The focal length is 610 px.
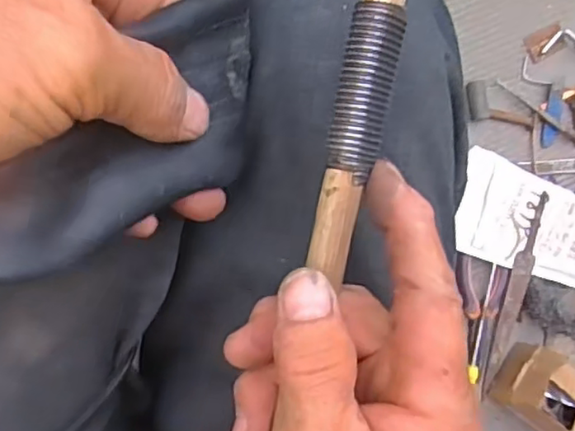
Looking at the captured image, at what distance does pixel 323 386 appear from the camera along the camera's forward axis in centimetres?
17.3

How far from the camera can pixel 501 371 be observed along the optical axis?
2.522 feet

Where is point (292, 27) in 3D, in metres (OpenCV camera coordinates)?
(0.001, -0.068, 0.230)

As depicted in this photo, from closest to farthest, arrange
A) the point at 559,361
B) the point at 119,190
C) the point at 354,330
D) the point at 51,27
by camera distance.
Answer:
the point at 51,27
the point at 119,190
the point at 354,330
the point at 559,361

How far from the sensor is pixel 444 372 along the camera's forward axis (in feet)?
0.584

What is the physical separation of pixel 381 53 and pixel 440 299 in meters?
0.076

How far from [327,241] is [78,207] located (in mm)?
75

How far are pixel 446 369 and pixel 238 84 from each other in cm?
11.2

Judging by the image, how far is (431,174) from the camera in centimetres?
24.6

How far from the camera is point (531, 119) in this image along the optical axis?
750 mm

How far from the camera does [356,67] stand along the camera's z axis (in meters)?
0.189

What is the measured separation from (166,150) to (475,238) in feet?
2.000

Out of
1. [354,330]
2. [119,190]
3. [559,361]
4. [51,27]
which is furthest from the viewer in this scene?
[559,361]

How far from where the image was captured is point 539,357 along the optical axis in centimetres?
72.0

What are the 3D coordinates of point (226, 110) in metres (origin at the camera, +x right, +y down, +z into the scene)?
(-0.021, -0.034, 0.203)

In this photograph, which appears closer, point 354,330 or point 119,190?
point 119,190

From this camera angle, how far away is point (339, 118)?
0.625 ft

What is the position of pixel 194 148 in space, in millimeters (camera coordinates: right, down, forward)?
(-30, -21, 194)

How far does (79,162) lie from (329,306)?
0.273ft

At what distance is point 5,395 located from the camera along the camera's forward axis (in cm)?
21.9

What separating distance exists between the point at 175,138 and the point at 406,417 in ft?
0.348
